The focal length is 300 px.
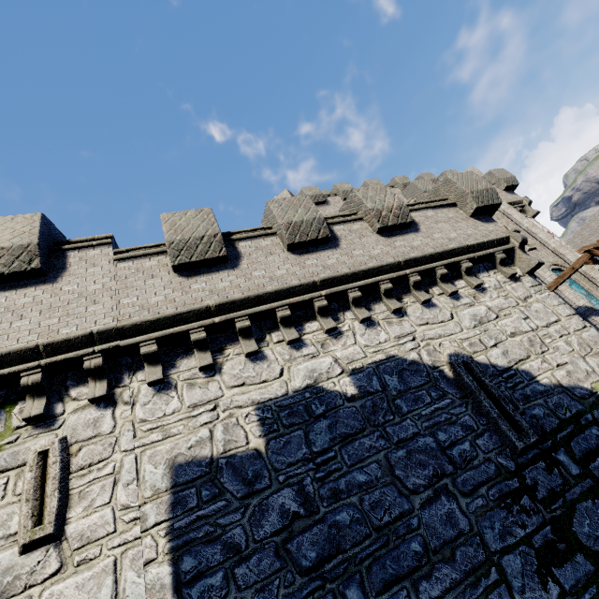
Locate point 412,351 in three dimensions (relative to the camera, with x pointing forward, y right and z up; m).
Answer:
(7.34, 2.77, -1.27)

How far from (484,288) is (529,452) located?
4.65m

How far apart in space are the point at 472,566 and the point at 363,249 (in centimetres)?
709

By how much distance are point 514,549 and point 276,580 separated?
13.1 ft

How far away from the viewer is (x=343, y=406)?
6.27 m

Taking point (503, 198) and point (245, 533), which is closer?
point (245, 533)

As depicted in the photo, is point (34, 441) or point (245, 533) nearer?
point (245, 533)

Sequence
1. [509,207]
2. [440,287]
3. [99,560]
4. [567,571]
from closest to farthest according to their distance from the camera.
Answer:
[99,560] → [567,571] → [440,287] → [509,207]

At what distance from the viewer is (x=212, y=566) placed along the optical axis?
4488 millimetres

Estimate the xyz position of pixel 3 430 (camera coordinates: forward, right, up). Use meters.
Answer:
(5.27, -5.21, -2.30)

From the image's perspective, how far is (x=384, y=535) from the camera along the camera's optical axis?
496cm

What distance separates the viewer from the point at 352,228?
30.8 feet

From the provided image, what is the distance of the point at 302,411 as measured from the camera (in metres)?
6.11

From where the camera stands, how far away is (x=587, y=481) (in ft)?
19.3

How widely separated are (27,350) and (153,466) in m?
3.31

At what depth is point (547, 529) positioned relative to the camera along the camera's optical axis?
209 inches

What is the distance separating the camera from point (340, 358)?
22.9 ft

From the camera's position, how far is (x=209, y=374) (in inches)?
251

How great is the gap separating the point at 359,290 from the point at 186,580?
21.7ft

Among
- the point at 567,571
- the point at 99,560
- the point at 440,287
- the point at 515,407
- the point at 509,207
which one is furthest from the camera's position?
the point at 509,207

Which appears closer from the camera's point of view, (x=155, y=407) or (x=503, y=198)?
(x=155, y=407)

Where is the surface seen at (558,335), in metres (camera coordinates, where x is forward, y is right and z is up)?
(8.23, 7.11, -0.99)

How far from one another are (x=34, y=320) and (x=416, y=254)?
955 cm
